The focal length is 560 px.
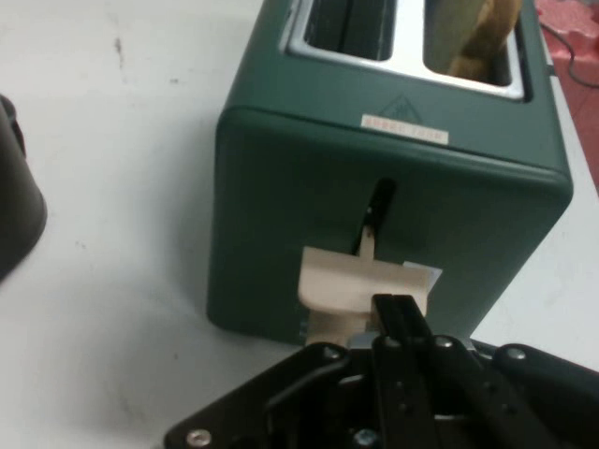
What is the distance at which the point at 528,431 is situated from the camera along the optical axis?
0.099 m

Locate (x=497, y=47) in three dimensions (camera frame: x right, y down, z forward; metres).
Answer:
(0.081, -0.072, 0.233)

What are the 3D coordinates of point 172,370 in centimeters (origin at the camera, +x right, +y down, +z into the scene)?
(-6.5, 7.5, 29.1)

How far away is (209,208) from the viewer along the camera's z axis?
0.363 m

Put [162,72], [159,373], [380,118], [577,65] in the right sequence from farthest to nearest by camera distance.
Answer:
[577,65] → [162,72] → [159,373] → [380,118]

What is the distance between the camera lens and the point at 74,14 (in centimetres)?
47.1

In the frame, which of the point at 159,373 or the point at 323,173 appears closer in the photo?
the point at 323,173

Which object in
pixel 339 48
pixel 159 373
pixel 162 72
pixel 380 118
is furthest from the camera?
pixel 162 72

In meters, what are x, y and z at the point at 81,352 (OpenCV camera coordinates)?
(-0.111, 0.065, 0.291)

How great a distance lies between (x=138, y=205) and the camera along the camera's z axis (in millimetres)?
356

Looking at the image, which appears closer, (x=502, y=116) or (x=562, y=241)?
(x=502, y=116)

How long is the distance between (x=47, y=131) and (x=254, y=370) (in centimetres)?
21.9

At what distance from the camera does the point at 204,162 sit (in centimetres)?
38.8

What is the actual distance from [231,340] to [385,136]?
161mm

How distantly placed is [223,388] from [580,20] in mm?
1009

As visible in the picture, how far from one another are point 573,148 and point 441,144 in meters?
0.315

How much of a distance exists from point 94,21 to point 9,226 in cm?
24.2

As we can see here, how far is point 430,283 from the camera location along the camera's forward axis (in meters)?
0.242

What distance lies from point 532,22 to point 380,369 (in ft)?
0.659

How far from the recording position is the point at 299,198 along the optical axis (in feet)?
0.699

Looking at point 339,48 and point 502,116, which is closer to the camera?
point 502,116

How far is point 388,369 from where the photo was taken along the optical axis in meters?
0.121

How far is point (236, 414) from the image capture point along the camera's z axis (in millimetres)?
112
